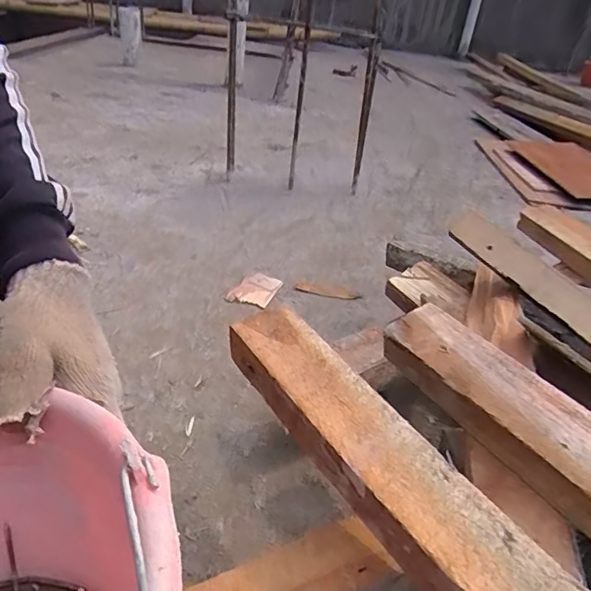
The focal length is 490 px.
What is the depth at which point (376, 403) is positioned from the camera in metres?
0.35

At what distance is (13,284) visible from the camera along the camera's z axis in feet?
1.03

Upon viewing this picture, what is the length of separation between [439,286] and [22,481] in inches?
18.78

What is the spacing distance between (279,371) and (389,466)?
0.336 ft

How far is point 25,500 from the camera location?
0.31 metres

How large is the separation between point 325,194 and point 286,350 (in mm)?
1044

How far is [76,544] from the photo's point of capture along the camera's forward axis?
0.31 metres

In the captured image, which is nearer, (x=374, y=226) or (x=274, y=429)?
(x=274, y=429)

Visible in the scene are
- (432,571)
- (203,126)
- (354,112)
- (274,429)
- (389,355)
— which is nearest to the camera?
(432,571)

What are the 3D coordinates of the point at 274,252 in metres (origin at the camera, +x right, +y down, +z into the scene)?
(-0.042, -0.085, 0.987)

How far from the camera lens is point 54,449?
0.29 meters

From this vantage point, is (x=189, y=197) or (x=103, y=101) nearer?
(x=189, y=197)

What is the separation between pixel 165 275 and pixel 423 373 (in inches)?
22.42

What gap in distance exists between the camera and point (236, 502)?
50.0cm

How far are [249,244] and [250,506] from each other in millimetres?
588

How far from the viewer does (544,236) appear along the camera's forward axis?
2.953ft

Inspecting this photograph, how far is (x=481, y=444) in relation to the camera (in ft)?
1.22

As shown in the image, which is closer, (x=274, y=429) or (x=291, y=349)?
(x=291, y=349)

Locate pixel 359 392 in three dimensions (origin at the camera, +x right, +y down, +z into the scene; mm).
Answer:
(46, 69, 353)

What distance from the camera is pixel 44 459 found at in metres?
0.30

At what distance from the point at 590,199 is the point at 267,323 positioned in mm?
1541

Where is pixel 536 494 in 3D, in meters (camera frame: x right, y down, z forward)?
(0.166, 0.136, 0.339)

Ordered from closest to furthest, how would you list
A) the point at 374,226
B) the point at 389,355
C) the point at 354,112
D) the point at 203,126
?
the point at 389,355 → the point at 374,226 → the point at 203,126 → the point at 354,112
